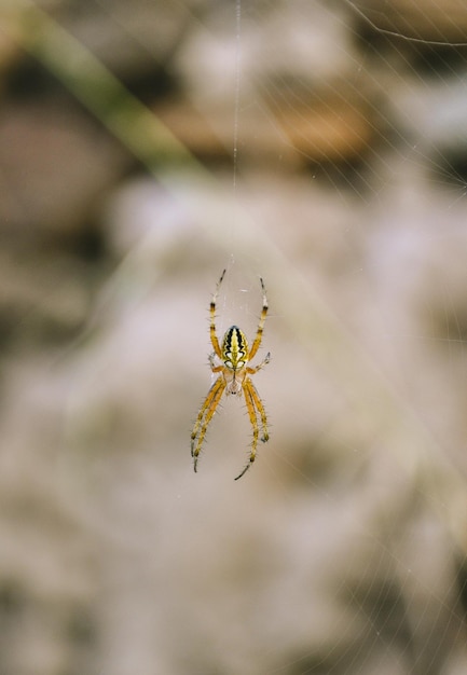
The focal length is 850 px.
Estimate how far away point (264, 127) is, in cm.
10.6
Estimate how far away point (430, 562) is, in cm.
11.6
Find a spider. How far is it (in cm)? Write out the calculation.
Pixel: (232, 380)
Endpoints: (223, 272), (236, 479)
Apparent size = sqrt((236 - 223)**2 + (479 - 272)**2) = 207 px
Real size ~ 2.8 cm
Distance from the camera = focal length * real size / apparent size = 850 * 2.8 / 207 = 11.5 cm
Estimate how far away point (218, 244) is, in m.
0.107
